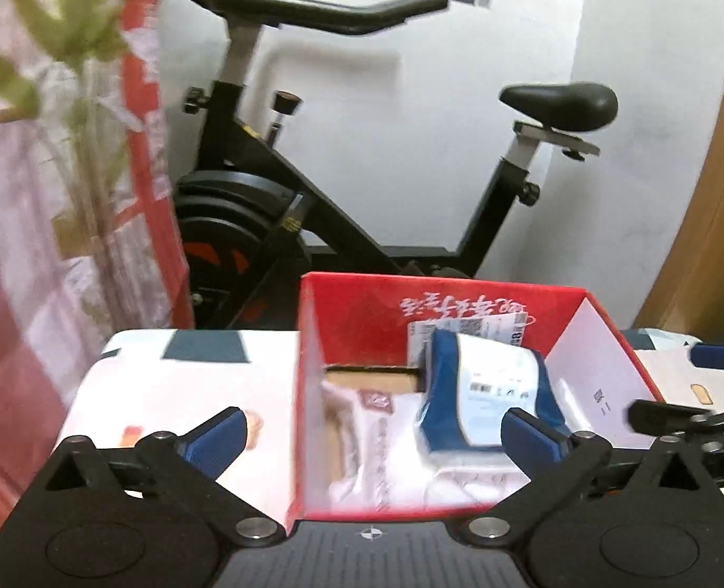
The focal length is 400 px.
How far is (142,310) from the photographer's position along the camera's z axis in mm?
510

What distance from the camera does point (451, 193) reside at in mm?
1046

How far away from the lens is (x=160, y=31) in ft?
2.39

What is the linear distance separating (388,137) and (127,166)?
68.0cm

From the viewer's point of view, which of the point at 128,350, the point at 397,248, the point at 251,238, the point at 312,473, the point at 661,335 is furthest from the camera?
the point at 397,248

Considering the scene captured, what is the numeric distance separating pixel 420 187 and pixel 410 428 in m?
0.83

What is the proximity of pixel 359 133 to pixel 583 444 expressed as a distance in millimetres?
977

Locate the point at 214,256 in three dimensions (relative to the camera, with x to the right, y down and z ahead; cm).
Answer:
(-31.2, -8.1, 79.1)

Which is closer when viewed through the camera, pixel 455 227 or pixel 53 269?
pixel 53 269

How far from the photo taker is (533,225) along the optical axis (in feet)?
3.63

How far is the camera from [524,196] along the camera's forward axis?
766mm

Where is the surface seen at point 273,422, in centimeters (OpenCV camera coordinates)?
(-8.7, 12.4, 36.3)

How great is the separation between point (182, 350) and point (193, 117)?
0.71 m

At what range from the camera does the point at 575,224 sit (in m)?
0.88

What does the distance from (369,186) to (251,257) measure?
0.40 meters

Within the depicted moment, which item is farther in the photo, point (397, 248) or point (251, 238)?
point (397, 248)

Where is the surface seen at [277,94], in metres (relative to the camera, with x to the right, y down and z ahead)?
(-0.152, -0.357, 0.628)

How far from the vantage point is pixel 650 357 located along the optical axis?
0.49 m

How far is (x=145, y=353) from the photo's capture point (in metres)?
0.42

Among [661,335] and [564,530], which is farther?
[661,335]

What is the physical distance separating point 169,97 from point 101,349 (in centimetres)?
73.1

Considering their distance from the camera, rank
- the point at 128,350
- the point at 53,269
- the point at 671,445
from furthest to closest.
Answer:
the point at 128,350, the point at 53,269, the point at 671,445

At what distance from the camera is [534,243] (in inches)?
43.37
